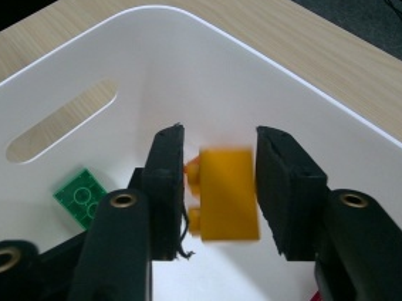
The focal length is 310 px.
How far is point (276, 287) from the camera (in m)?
0.232
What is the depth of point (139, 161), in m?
0.281
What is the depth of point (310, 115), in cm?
16.1
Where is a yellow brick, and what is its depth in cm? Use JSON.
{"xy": [225, 195], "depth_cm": 9.1}
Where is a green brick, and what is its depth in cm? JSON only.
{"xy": [81, 195], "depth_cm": 23.9}
